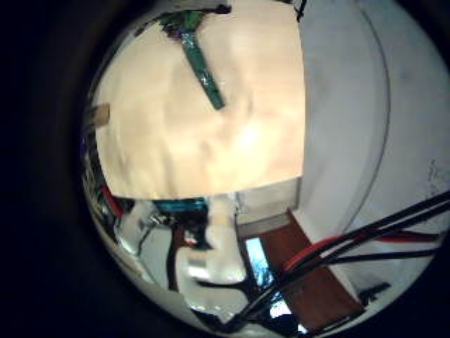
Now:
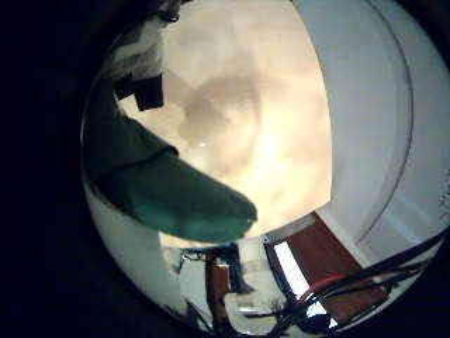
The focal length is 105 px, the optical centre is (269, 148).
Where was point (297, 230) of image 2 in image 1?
[270, 228]
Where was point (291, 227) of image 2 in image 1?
[265, 224]
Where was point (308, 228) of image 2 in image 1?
[282, 229]
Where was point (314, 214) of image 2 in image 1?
[289, 215]
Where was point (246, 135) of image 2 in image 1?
[242, 94]
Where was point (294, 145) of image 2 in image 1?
[274, 111]
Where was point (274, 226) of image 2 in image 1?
[247, 187]
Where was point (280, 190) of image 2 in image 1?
[258, 147]
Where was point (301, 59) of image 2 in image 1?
[290, 58]
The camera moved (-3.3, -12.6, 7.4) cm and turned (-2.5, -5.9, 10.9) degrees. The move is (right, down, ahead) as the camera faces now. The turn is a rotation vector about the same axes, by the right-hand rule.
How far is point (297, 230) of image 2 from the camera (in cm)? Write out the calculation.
Match in image 1: (270, 228)
Lens distortion: too large to triangulate
Depth by eye ≈ 134.1 cm
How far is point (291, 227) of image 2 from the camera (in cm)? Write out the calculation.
Match in image 1: (265, 224)
Lens distortion: too large to triangulate
Depth by eye ≈ 141.6 cm
